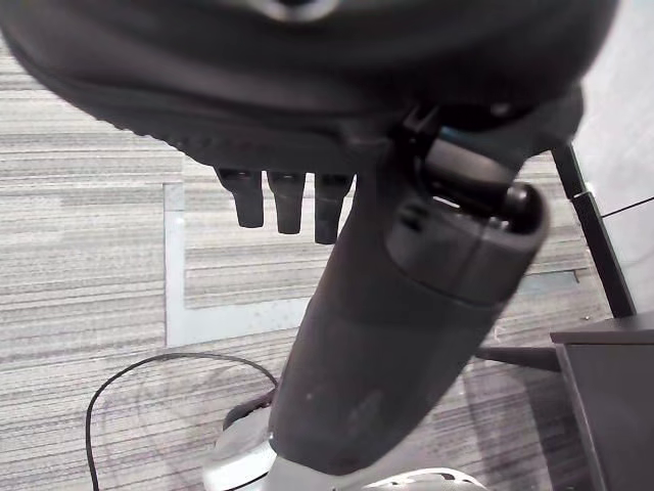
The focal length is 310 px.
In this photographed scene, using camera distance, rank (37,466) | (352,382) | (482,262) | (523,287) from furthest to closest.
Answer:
(523,287)
(37,466)
(352,382)
(482,262)

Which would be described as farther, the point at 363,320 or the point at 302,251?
the point at 302,251

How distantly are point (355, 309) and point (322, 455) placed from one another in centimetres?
7.0

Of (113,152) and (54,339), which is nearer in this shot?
(54,339)

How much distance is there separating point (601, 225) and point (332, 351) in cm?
110.8

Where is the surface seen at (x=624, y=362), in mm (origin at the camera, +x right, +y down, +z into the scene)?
(363, 129, 378)

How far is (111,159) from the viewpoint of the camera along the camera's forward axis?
65.6cm

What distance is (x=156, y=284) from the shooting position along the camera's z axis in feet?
1.992

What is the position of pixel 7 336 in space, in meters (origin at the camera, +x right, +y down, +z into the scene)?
(-0.548, 0.134, 0.520)

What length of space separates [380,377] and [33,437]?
2.190ft

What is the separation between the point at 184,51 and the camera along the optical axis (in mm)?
46

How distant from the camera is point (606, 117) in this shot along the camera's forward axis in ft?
2.747

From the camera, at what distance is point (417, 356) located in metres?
0.079

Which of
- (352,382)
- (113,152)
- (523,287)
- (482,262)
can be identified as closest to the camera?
(482,262)

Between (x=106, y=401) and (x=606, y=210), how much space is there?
1.269 m

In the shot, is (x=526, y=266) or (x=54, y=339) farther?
(x=54, y=339)

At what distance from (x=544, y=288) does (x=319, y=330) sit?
953 millimetres

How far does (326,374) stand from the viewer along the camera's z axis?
0.095 metres

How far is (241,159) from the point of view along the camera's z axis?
2.76 inches

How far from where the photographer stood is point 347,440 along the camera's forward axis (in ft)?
0.344

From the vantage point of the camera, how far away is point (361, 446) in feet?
0.343

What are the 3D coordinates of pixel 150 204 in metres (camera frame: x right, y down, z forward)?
(-0.374, -0.112, 0.649)

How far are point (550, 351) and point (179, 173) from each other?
80.3cm
